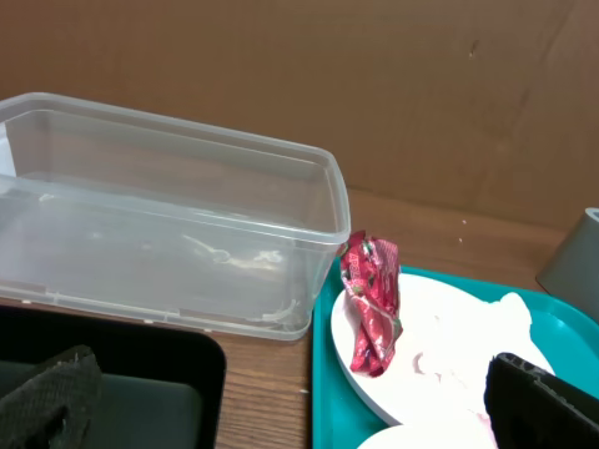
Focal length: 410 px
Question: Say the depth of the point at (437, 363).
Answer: Looks like 13.3 in.

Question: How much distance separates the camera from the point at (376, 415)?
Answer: Estimated at 11.2 in.

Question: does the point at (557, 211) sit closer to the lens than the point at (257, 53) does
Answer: no

